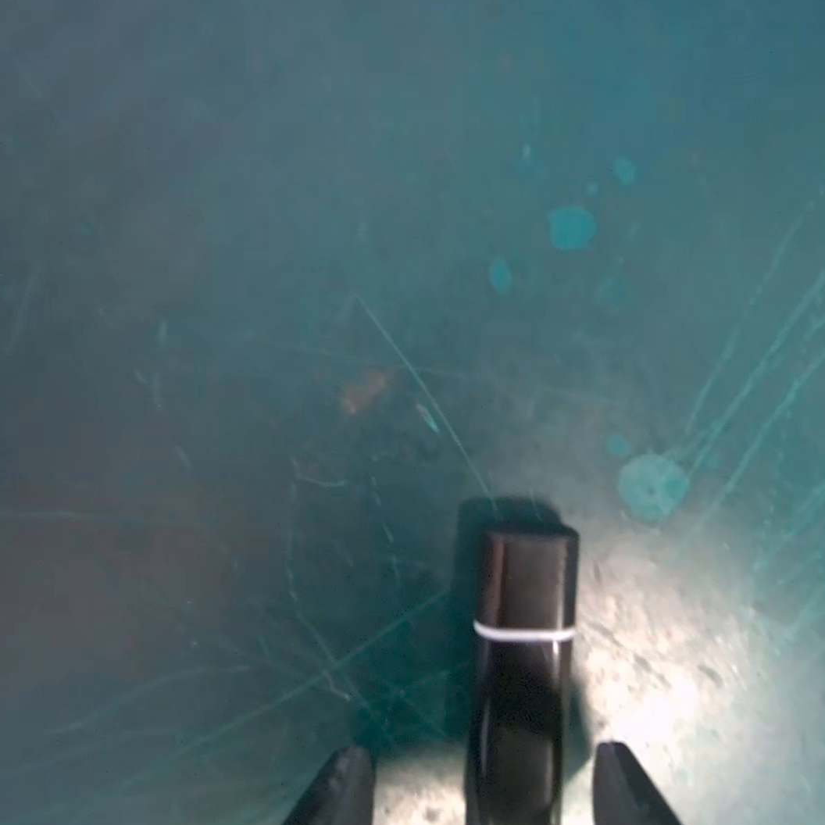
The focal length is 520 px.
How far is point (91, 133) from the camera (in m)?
0.083
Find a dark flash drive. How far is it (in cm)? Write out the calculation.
Location: (527, 590)
Endpoints: (474, 687), (570, 691)
Size in the image = √((570 - 474)² + (691 - 687)²) = 96 px
Actual size ≈ 1.7 cm
Depth = focal length · actual size / size in the image = 520 · 1.7 / 96 = 9.2 cm
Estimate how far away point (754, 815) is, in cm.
10.6
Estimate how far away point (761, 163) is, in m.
0.094
